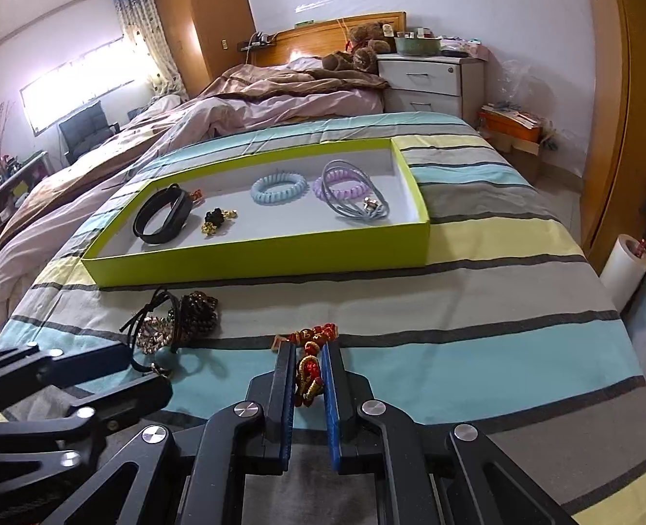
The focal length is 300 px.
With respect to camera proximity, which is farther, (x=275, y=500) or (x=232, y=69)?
(x=232, y=69)

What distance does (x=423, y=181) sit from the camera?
0.264 meters

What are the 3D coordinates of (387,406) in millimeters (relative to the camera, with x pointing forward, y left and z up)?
(76, -19, -40)

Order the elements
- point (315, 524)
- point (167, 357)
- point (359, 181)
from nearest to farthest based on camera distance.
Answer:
point (315, 524) → point (167, 357) → point (359, 181)

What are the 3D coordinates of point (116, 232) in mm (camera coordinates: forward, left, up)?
(252, 211, 33)

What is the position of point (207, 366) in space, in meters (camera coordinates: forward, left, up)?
(0.149, 0.063, -0.057)

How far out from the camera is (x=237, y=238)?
0.235m

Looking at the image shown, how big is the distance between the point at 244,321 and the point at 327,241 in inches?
2.68

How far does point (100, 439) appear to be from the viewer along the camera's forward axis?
0.077 m

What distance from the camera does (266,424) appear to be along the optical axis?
0.237ft

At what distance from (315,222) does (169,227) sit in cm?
13.4

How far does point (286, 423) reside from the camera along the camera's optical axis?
0.074 meters

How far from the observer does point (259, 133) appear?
475mm

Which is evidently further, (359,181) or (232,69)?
(232,69)

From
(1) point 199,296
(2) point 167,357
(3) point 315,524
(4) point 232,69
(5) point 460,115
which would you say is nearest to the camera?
(3) point 315,524

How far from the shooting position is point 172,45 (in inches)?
79.81

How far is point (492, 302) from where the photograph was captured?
153 mm

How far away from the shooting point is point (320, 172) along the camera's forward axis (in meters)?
0.298

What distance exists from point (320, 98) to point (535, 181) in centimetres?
110.6

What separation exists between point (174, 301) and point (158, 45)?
318.1cm

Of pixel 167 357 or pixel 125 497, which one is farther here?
pixel 167 357

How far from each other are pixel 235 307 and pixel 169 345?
4.9 centimetres

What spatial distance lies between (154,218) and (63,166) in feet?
8.865
